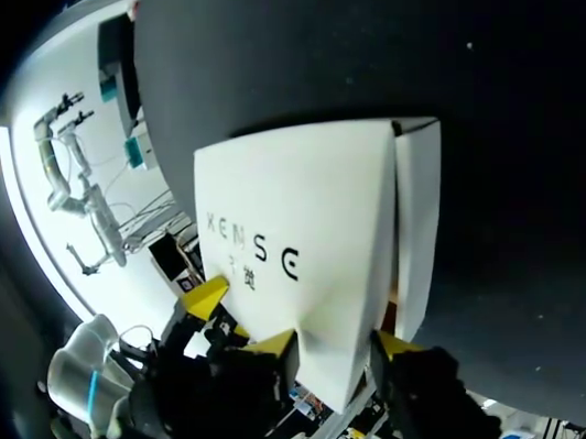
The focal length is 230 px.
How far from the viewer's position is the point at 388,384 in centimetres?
6.4

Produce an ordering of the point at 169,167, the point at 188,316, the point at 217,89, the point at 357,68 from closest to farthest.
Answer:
the point at 357,68, the point at 188,316, the point at 217,89, the point at 169,167

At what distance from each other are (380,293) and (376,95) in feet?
0.306

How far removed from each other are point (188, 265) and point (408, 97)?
1939mm

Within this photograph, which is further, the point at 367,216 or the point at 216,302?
the point at 216,302

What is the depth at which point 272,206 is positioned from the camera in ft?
0.368

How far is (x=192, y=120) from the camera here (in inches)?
10.77

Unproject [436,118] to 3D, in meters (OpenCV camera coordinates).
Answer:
(0.060, -0.047, 0.080)

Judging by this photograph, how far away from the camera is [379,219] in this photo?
0.235ft

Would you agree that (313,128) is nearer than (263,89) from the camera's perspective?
Yes

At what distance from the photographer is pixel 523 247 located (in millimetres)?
68

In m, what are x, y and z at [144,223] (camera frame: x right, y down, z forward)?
(-1.193, 0.001, 1.570)

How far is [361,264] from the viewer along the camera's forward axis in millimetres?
78

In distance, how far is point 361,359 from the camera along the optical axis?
0.094m

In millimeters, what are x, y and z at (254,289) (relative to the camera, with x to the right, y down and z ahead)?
(-25, 45, 143)

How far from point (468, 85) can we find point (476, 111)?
12 mm

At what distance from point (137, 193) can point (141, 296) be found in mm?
1355

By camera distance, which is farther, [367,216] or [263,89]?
[263,89]

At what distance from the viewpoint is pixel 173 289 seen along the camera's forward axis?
9.792 ft

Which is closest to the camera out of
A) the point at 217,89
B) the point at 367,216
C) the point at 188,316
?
the point at 367,216

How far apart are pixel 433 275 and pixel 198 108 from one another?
11.55 inches

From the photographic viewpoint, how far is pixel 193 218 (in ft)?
1.791

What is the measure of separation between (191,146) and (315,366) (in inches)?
13.04
